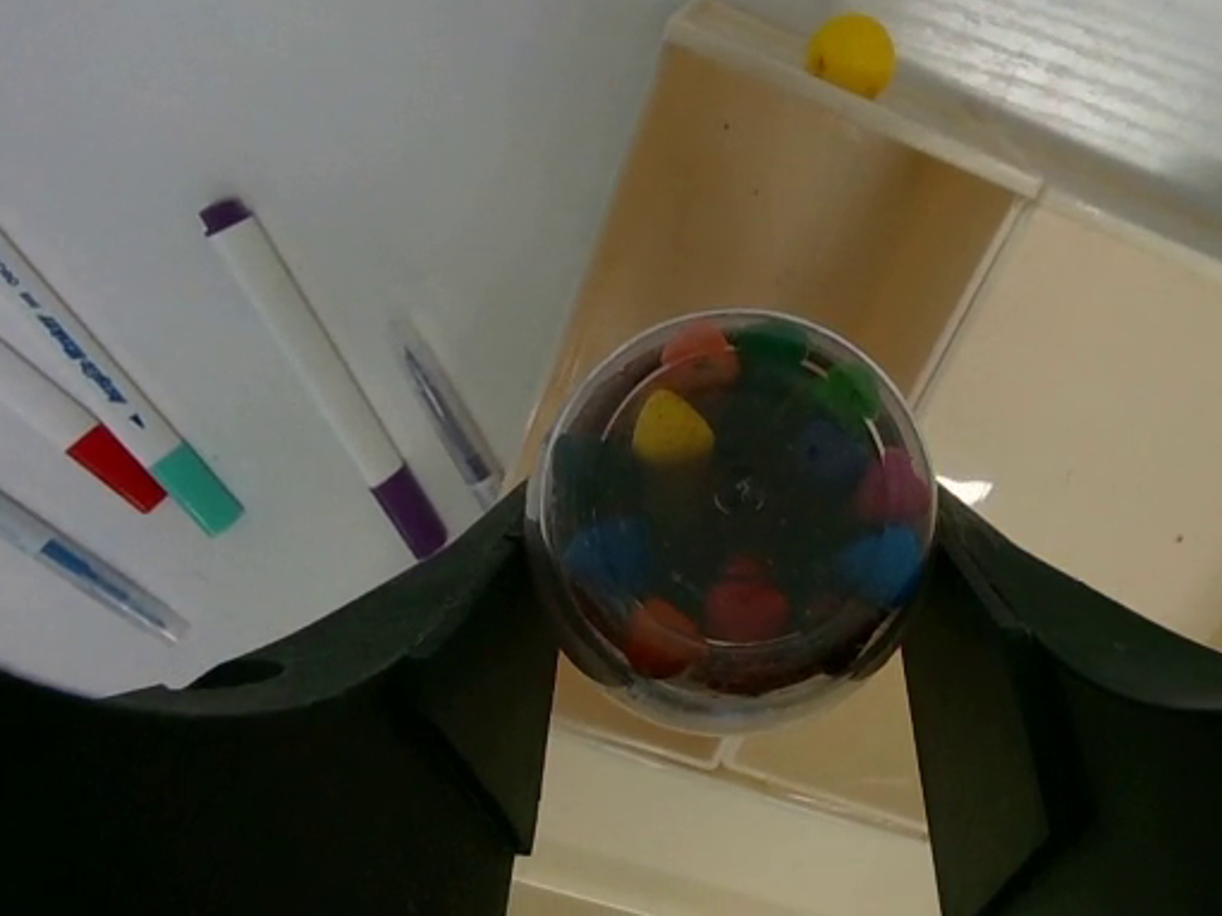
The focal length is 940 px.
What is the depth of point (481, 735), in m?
0.094
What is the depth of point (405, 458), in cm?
29.1
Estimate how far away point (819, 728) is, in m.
0.263
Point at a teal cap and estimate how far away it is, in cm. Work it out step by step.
Location: (182, 472)
Opposite edges: (166, 455), (231, 525)
Apparent span = √((231 − 166)² + (525 − 455)²) = 96 px
Real span ≈ 3.0 cm
Depth = focal length × real span / apparent span = 940 × 3.0 / 96 = 29.4 cm
